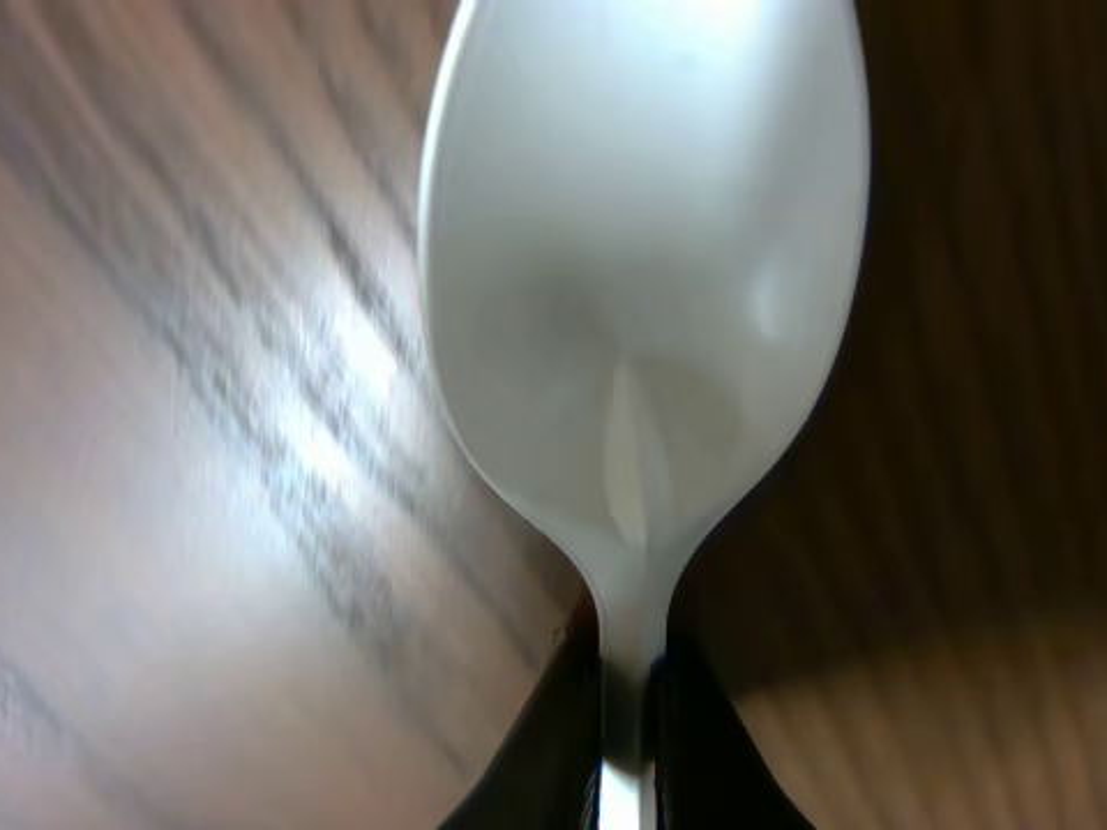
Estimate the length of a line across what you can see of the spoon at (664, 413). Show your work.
Real span ≈ 3.6 cm
Endpoints: (448, 413), (808, 413)
Span in the image = 808 - 448 = 360 px
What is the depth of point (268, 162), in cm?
6.9
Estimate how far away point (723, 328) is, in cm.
7.1
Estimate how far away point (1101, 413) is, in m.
0.080
